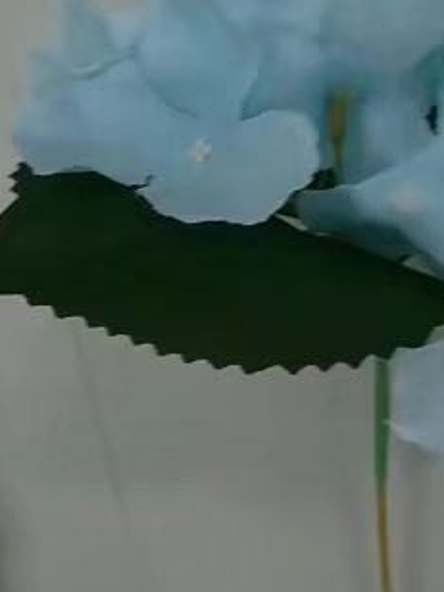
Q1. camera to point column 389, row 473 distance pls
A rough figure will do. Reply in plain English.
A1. Close to 24 centimetres.

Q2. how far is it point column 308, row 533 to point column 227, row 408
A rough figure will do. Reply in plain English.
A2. About 5 centimetres.

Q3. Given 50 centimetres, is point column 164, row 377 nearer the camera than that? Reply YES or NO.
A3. YES

